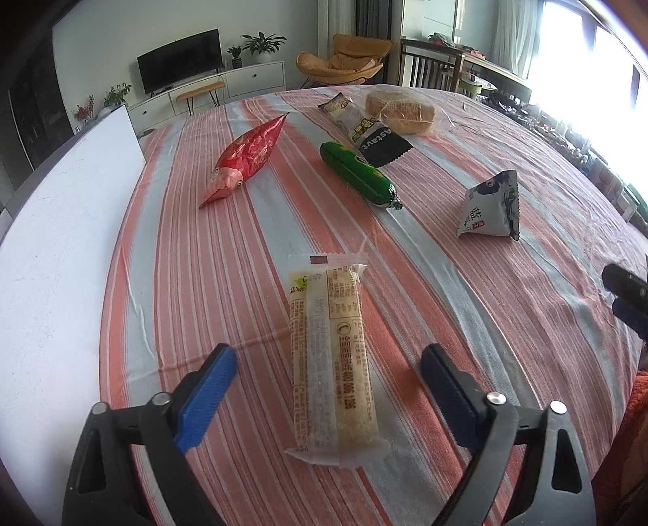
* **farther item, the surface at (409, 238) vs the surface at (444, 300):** surface at (409, 238)
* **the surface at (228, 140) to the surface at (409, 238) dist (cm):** 25.1
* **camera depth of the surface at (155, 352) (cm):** 11.2
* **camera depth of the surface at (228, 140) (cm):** 25.9
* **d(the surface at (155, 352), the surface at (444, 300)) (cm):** 16.7
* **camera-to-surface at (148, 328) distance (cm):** 11.9
